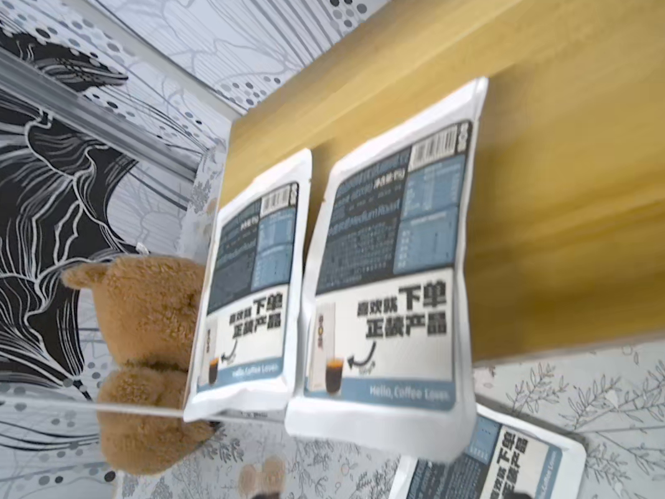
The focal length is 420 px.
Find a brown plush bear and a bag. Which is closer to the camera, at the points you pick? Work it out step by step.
Brown plush bear: pixel (144, 288), depth ≈ 46.8 cm
Bag: pixel (385, 395), depth ≈ 14.2 cm
Comparison: 14.2 < 46.8
Answer: bag
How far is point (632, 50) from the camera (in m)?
0.140
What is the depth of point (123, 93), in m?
0.660
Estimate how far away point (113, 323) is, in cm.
46.6
